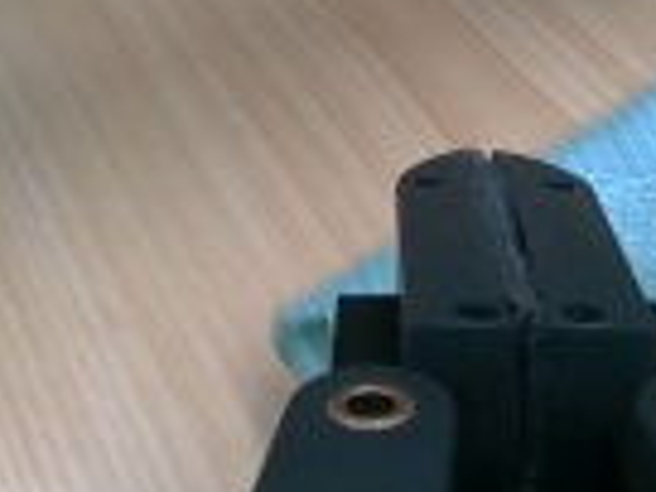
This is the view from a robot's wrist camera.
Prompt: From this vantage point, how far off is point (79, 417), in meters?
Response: About 0.156 m.

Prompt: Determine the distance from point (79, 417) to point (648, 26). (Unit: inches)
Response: About 5.0 in.

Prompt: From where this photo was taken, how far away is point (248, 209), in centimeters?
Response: About 17.8 cm.

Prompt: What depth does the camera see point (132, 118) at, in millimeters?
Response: About 193 mm.

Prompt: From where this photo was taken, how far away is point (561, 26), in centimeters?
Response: About 20.1 cm.

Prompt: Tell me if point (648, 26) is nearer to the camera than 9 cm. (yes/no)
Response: No.

